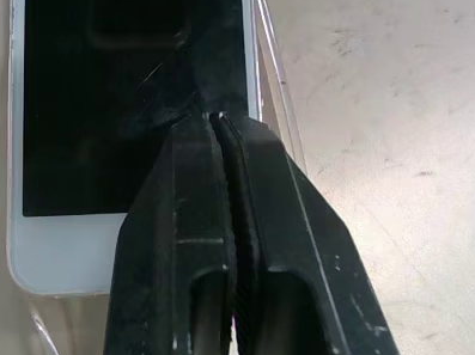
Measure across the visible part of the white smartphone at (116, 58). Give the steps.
Actual size ≈ 5.3 cm
Endpoints: (11, 58), (257, 60)
Apparent size = sqrt((257 - 11)^2 + (60 - 58)^2) = 246 px
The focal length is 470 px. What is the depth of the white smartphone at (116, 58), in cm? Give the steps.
Distance from the camera = focal length * actual size / apparent size = 470 * 5.3 / 246 = 10.1 cm
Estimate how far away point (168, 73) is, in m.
0.103
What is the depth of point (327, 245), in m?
0.062
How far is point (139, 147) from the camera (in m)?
0.099
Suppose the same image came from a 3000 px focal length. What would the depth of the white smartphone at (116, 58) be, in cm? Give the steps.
Distance from the camera = focal length * actual size / apparent size = 3000 * 5.3 / 246 = 64.6 cm
